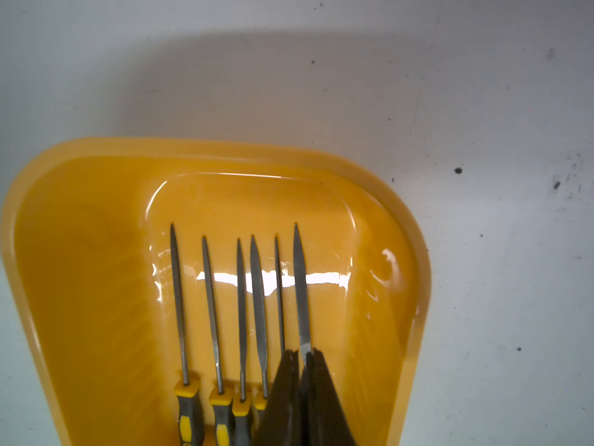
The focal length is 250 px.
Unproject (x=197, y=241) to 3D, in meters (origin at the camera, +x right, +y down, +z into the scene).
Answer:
(-0.064, 0.011, 0.160)

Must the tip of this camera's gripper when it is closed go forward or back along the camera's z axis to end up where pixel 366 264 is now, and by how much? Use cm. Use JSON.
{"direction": "forward", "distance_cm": 6.0}

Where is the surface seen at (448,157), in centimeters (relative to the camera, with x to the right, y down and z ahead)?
(8.5, -3.5, 14.1)

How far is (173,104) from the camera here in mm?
139

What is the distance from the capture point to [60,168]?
0.089 m

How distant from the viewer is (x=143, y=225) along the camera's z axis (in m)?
0.153

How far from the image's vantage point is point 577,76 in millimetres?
127

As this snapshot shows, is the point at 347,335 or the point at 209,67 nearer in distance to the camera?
the point at 209,67

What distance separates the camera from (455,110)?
0.441 ft

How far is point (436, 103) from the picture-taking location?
134 mm

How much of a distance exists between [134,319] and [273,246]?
98 mm

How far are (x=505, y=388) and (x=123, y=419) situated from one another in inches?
10.45

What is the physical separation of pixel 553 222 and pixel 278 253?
0.166 m

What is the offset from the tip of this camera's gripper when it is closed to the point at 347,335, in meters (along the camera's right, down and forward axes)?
(0.035, 0.023, 0.079)

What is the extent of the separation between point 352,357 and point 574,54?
0.658 ft

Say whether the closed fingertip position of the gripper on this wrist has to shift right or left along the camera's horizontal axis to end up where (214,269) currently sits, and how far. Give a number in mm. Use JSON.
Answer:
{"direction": "left", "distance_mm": 55}

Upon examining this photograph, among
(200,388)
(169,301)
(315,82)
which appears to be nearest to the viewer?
(315,82)

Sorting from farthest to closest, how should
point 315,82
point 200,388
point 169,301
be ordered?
point 200,388 → point 169,301 → point 315,82

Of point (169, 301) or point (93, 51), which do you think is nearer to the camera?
point (93, 51)

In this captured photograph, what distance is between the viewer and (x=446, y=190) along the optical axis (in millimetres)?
146

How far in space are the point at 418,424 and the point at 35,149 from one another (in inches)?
12.71

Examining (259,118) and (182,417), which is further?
(182,417)

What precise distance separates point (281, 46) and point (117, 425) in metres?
0.226

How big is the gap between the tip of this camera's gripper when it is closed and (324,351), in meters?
0.094

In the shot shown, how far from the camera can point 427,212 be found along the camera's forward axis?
151mm

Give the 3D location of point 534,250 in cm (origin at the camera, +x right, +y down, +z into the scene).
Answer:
(14.6, 1.6, 15.4)

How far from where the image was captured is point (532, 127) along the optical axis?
13.5cm
